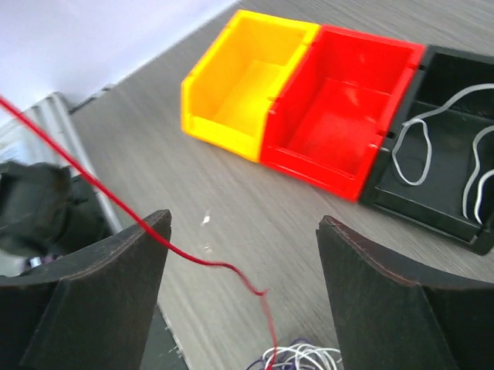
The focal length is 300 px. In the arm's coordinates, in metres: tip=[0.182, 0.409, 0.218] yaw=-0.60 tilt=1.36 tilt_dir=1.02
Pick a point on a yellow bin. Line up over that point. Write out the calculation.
Yellow bin: pixel (230, 90)
Where the gripper would land: (289, 286)
Error right in the picture ≈ -0.066 m
Error up in the picture ≈ 0.275 m
Picture right, in the arm's axes = (cos(yaw), sin(yaw)) = (cos(-0.60), sin(-0.60)) = (0.825, -0.565)
Picture up, in the arm's axes = (-sin(yaw), cos(yaw)) = (0.565, 0.825)
Move = error right × picture right + error up × picture up = -0.066 × (0.825, -0.565) + 0.275 × (0.565, 0.825) = (0.101, 0.264) m
Goal = tip + move = (0.182, 0.409) + (0.101, 0.264) = (0.283, 0.673) m
Distance to move = √(0.101² + 0.264²) = 0.283 m
Already lined up (within 0.02 m)? 0.283 ≥ 0.02, so no
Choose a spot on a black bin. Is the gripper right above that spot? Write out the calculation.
Black bin: pixel (440, 186)
Where the gripper would land: (289, 286)
Error right in the picture ≈ 0.171 m
Error up in the picture ≈ 0.097 m
Picture right, in the arm's axes = (cos(yaw), sin(yaw)) = (cos(-0.60), sin(-0.60)) = (0.825, -0.565)
Picture up, in the arm's axes = (-sin(yaw), cos(yaw)) = (0.565, 0.825)
Move = error right × picture right + error up × picture up = 0.171 × (0.825, -0.565) + 0.097 × (0.565, 0.825) = (0.196, -0.017) m
Goal = tip + move = (0.182, 0.409) + (0.196, -0.017) = (0.378, 0.392) m
Distance to move = √(0.196² + (-0.017)²) = 0.197 m
Lined up (within 0.02 m)? 0.197 ≥ 0.02, so no
